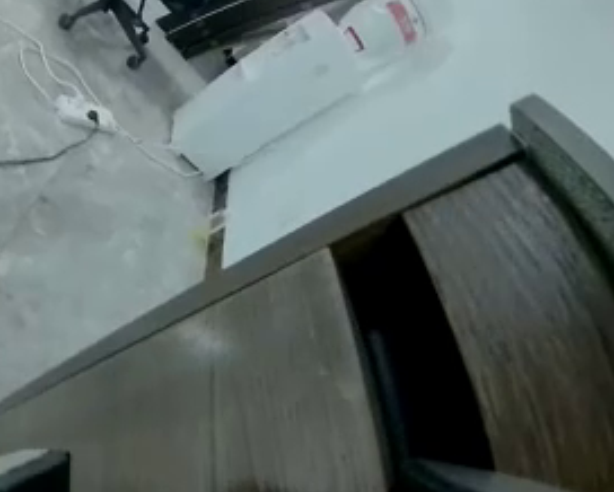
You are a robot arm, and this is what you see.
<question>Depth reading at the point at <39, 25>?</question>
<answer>3.0ft.</answer>
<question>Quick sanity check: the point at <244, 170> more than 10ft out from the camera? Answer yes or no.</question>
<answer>No.</answer>
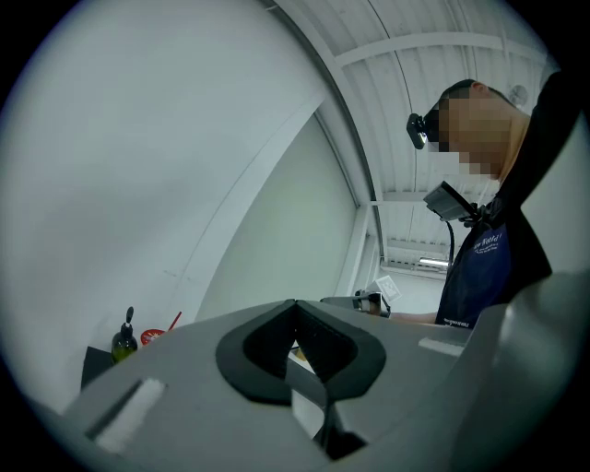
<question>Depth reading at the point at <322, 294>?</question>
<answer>4.4ft.</answer>
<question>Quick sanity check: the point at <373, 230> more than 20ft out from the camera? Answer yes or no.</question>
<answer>No.</answer>
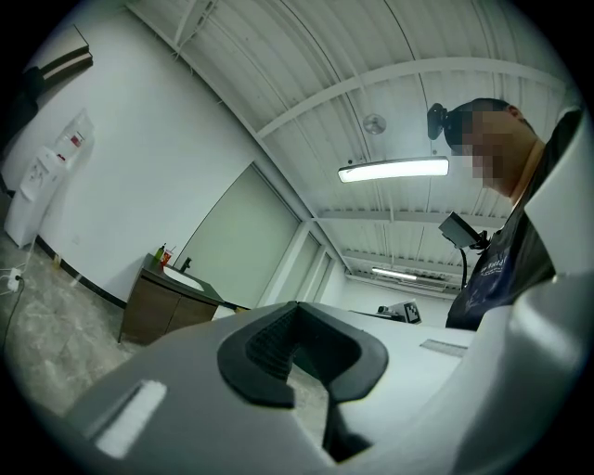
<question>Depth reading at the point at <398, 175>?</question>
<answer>3.9ft.</answer>
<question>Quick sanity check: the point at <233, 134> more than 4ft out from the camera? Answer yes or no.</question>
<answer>Yes.</answer>
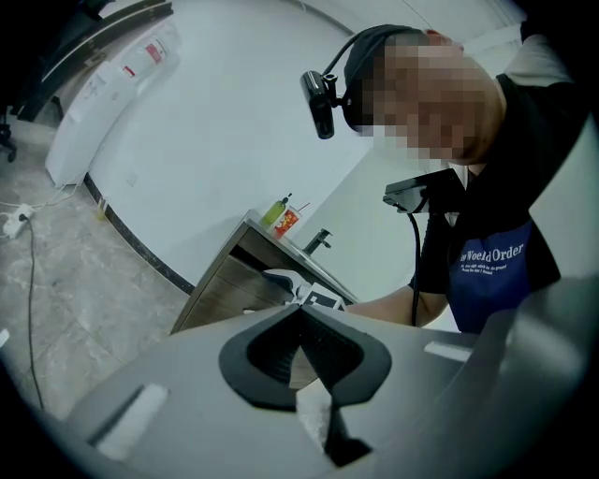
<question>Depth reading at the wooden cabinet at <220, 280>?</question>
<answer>1.0ft.</answer>
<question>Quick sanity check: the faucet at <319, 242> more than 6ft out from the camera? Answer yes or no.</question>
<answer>No.</answer>
